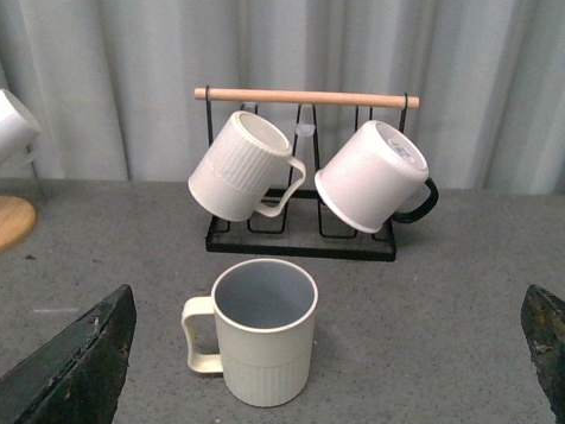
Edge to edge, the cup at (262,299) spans 0.10 metres.
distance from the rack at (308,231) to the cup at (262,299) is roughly 0.19 metres
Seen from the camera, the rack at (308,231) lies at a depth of 0.60 metres.
